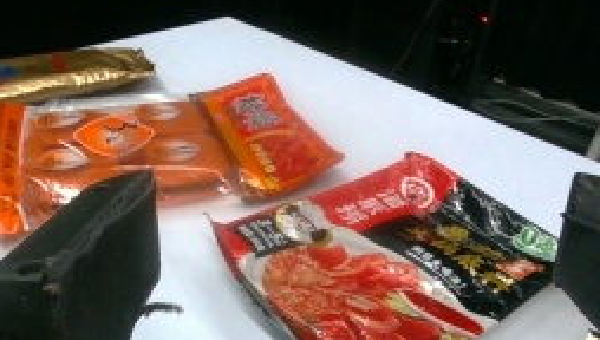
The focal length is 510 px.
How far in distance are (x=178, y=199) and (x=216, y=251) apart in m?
0.057

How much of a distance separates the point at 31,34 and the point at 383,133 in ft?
3.115

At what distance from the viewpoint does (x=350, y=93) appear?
1.883 ft

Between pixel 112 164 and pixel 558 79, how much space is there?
213.0cm

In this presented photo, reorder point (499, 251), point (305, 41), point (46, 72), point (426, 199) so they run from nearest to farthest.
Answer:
point (499, 251)
point (426, 199)
point (46, 72)
point (305, 41)

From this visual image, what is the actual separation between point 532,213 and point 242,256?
0.833ft

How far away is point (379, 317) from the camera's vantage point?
264 millimetres

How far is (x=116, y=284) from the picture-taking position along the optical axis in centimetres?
7.8

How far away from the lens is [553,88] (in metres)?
2.128

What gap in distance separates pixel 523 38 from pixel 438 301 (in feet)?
6.933

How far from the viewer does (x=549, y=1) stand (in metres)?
2.002

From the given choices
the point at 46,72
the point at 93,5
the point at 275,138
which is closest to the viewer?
the point at 275,138

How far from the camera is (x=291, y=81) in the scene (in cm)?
58.7

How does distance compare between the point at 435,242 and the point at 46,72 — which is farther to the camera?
the point at 46,72

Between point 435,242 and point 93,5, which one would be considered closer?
point 435,242

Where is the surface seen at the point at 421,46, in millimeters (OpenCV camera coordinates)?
(394, -400, 1658)

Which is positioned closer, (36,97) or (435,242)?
(435,242)

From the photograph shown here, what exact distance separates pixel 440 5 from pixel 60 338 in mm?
1661

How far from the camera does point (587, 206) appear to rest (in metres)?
0.083

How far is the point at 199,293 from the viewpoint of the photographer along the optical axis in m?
0.309

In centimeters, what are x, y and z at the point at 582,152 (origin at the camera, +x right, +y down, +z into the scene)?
(100.5, -6.3, 180.8)

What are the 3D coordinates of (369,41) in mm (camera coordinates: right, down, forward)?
(223, -411, 1644)

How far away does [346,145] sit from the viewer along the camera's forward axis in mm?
478
